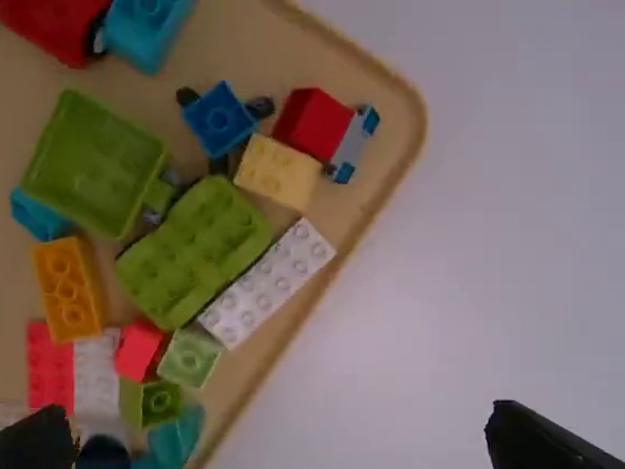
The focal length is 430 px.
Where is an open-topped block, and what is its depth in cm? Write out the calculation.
Pixel: (94, 164)
Endpoints: (72, 220), (129, 123)
Span in pixels = sqrt((129 - 72)**2 + (220 - 123)**2) = 113 px
Actual span ~ 6.2 cm
Distance from the camera = focal length * actual span / span in pixels = 430 * 6.2 / 113 = 23.6 cm
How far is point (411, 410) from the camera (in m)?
0.307
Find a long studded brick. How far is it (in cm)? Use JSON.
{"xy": [264, 283], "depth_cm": 28.1}
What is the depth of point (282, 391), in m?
0.306
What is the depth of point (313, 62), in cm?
26.6
